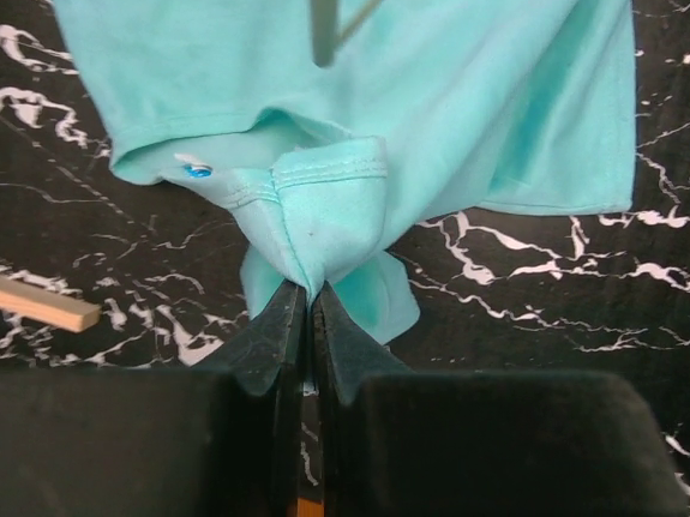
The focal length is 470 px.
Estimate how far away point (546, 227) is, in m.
0.297
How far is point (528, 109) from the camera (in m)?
0.271
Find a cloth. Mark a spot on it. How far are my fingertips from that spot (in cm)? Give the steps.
Where the fingertips would meet: at (309, 292), depth ~ 14.9 cm
Cloth: at (483, 91), depth ~ 22.9 cm
Forward = object depth - fingertip depth = 22.9 - 14.9 = 8.0 cm
Right of the fingertips ~ 8.4 cm
Down from the fingertips ~ -8.8 cm
Distance = sqrt(forward**2 + right**2 + down**2) = sqrt(8.0**2 + 8.4**2 + (-8.8)**2) = 14.6 cm
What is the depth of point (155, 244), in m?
0.319
